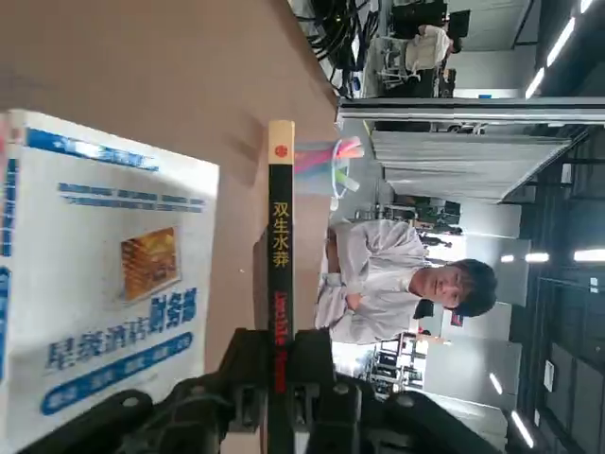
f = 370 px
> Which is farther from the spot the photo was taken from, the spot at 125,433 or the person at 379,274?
The person at 379,274
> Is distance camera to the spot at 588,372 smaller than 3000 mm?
No
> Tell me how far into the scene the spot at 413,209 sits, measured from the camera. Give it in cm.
About 652.1 cm
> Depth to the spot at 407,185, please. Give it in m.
About 6.369 m
